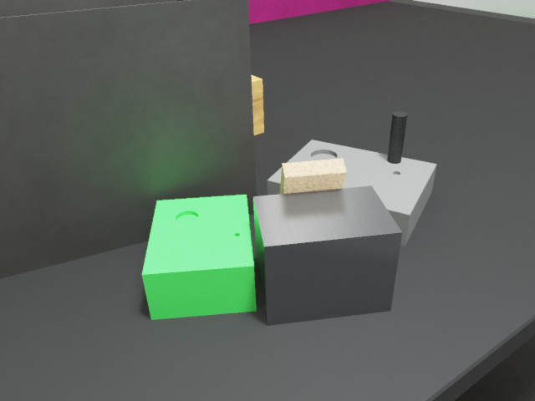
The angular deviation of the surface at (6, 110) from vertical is 0 deg.
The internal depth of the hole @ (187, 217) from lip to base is 0.4 centimeters.
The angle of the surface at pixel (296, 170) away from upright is 67 deg.
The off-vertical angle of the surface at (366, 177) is 90 deg.
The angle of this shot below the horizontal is 31 deg.
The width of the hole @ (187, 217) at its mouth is 2.1 centimeters.
